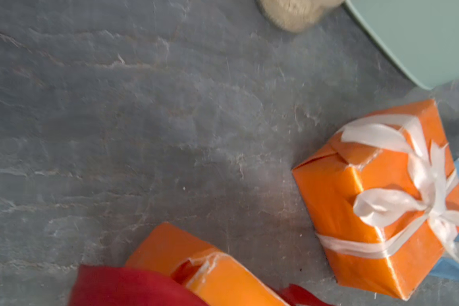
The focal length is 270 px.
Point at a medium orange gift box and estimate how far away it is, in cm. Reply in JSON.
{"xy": [378, 183], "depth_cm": 22.1}
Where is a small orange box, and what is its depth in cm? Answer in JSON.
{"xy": [346, 168], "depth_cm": 21.6}
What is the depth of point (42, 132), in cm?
18.4
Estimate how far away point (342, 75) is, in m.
0.32
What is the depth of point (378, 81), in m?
0.35
